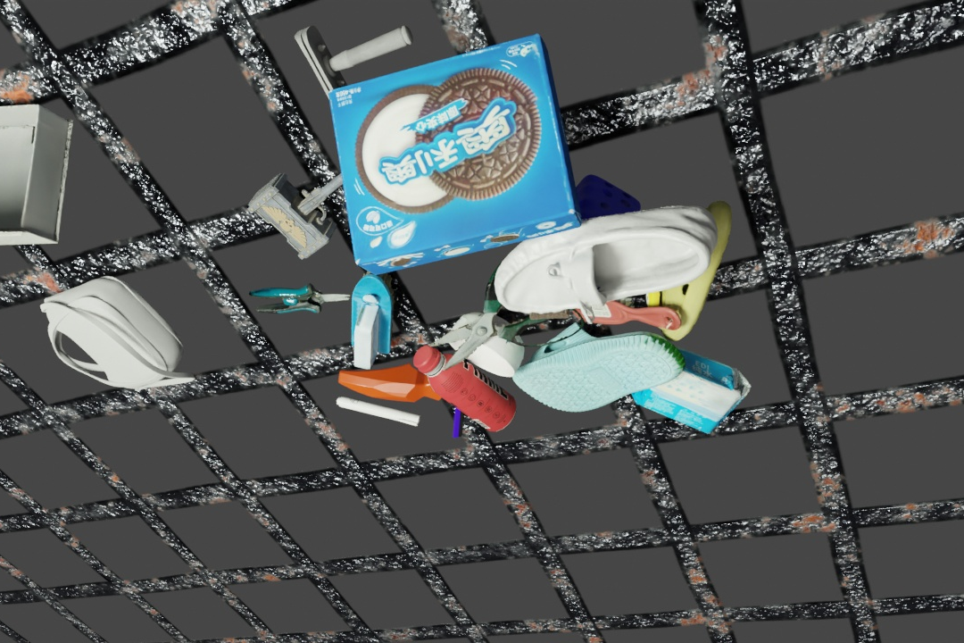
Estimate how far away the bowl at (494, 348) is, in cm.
110.3
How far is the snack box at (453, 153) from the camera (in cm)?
85.7
